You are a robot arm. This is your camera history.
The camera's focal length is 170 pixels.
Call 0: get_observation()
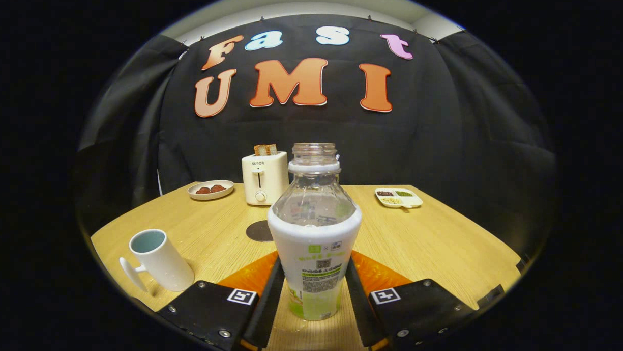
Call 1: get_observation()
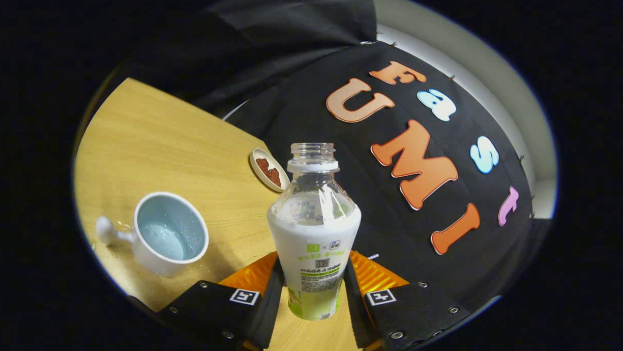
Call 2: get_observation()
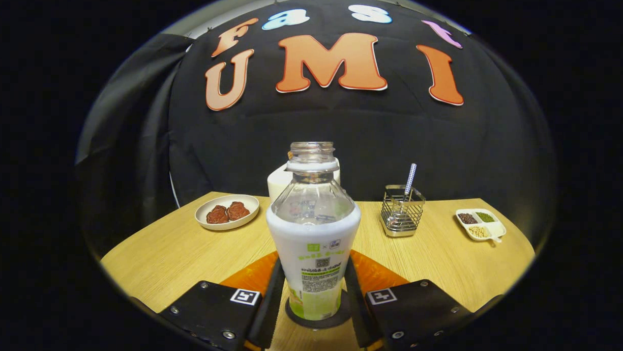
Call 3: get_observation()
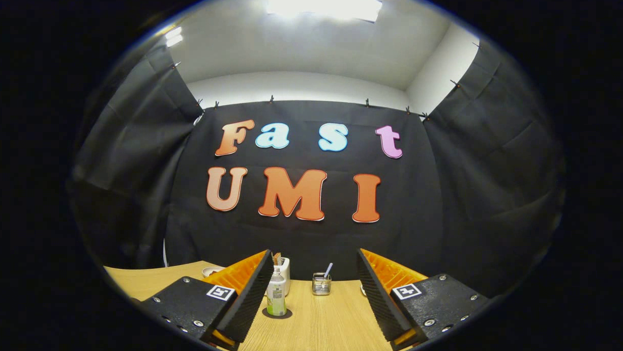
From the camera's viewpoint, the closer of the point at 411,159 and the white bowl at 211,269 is the white bowl at 211,269.
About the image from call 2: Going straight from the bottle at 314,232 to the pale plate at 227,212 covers 389 mm.
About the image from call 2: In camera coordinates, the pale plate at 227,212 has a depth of 387 mm.
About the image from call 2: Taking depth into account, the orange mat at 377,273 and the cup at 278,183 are 195 mm apart.
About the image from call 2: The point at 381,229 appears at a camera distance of 298 mm.
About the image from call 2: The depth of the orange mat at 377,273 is 88 mm.
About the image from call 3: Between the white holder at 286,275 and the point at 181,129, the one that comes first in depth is the white holder at 286,275.
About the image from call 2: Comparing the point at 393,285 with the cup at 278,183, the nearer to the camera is the point at 393,285.
